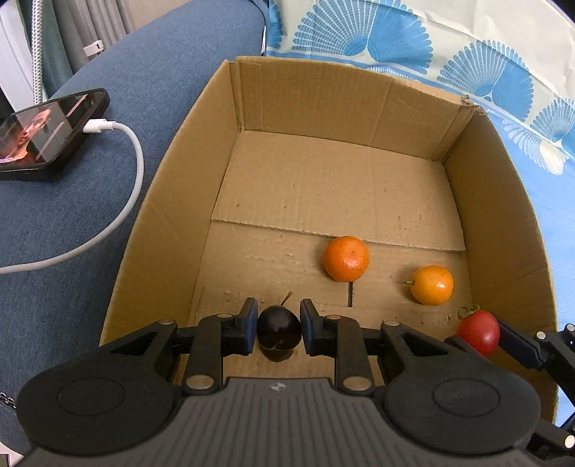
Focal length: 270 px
[request] If the robot kept only the left half of the image, would the red fruit at (478,329) still be visible?
[reply] no
[request] If the orange at (346,255) got shoved toward the red fruit at (478,329), would it move to the right from the camera's view?
[reply] yes
[request] If this photo were cut into a left photo and a right photo, which one, right or left, would the cloth at (156,72) mostly be missing from?
[reply] right
[request] To bring the camera into contact with one of the red fruit at (478,329) or the orange at (346,255), which needs less travel?
[reply] the red fruit
